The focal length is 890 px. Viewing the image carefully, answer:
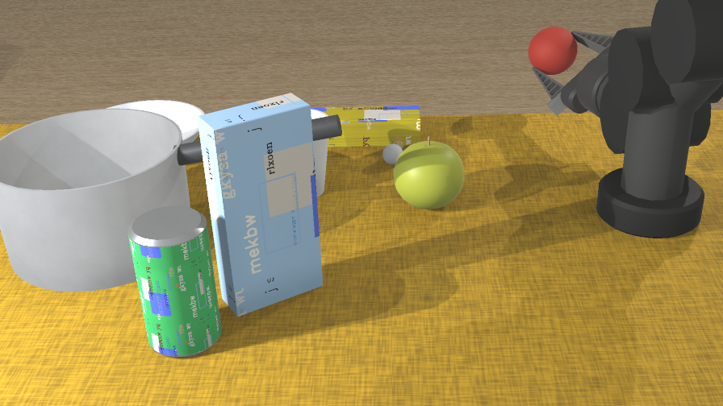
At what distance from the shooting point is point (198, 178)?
1094 mm

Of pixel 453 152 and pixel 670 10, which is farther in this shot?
pixel 453 152

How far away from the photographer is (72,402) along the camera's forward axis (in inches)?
29.08

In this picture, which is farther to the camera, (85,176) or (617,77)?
(85,176)

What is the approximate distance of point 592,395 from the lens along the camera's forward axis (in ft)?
2.371

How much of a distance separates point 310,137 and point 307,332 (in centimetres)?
17.8

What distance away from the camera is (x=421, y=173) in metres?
0.961

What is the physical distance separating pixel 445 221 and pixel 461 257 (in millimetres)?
76

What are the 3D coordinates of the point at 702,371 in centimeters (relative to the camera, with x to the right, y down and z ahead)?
(28.6, 14.2, 74.3)

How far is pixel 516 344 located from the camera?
0.784 meters

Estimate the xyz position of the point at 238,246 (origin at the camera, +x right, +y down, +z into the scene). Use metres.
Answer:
(-0.111, 0.039, 0.803)

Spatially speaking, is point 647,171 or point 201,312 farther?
point 647,171

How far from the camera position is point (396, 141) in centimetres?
115.1

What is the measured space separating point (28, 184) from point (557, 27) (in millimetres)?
698

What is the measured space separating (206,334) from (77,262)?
174 millimetres

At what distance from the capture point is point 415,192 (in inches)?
38.13

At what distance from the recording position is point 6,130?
125.0 centimetres
